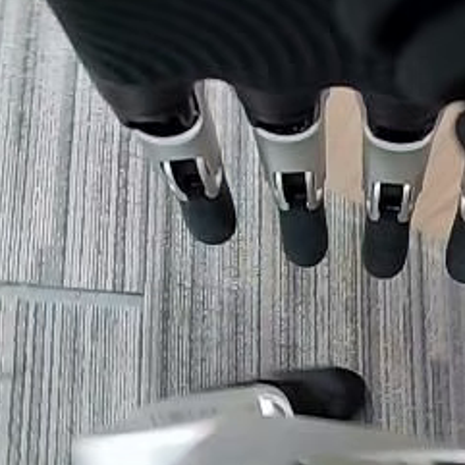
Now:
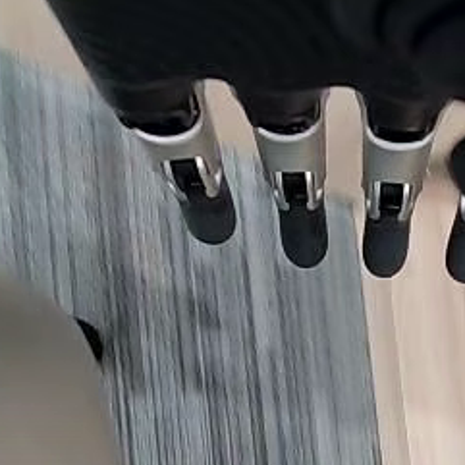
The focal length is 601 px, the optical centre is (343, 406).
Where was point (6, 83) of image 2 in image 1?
hidden
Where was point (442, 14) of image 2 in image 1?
on the gripper
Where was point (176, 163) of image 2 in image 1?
on the gripper
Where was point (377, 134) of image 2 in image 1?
on the gripper
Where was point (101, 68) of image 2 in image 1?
on the gripper
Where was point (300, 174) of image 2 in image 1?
on the gripper
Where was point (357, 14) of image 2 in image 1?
on the gripper
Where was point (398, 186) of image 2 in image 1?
on the gripper
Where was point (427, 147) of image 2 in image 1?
on the gripper
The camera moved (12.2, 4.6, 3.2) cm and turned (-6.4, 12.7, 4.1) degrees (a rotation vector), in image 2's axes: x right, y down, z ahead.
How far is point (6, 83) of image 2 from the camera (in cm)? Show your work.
Same point in image 1: hidden, so can't triangulate
Depth ~ 57.1 cm
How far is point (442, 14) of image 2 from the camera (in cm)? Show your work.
Same point in image 1: it moves with the camera, so can't triangulate
Depth ~ 5.5 cm
